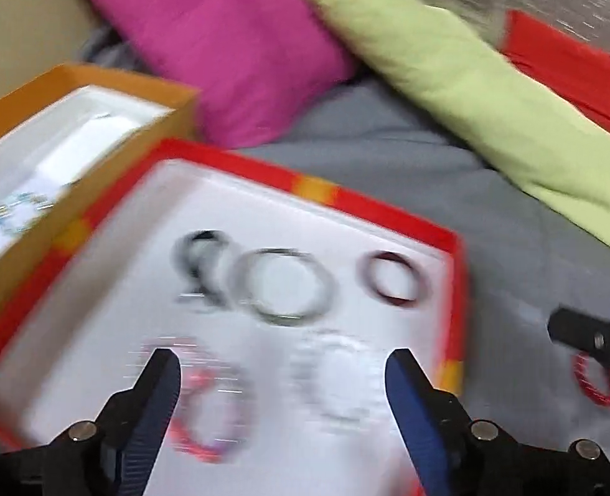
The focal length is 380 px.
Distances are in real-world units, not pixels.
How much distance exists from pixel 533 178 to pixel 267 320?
40.2cm

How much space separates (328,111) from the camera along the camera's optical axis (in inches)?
17.56

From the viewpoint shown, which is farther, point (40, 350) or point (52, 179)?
point (52, 179)

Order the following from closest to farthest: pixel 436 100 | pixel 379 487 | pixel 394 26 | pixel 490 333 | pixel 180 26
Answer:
pixel 379 487, pixel 490 333, pixel 180 26, pixel 394 26, pixel 436 100

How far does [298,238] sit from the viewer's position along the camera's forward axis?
0.29 metres

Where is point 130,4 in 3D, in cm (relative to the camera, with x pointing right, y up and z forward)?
(-18.7, 27.1, 32.7)

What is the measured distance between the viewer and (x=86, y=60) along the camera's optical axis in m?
0.39

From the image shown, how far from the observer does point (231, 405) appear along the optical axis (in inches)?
7.83

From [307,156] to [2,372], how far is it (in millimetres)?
323

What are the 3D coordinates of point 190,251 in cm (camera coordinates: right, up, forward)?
(-8.2, -0.2, 26.6)

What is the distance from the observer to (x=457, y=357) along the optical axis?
214 millimetres

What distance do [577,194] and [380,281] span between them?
366 millimetres

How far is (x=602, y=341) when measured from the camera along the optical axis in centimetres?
13.5

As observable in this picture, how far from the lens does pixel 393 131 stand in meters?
0.46

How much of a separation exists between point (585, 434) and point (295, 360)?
247 mm

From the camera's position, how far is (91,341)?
208mm

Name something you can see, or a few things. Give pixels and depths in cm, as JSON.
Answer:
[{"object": "red tray", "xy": [458, 266], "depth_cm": 26.8}]

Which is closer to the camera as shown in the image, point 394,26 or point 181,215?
point 181,215
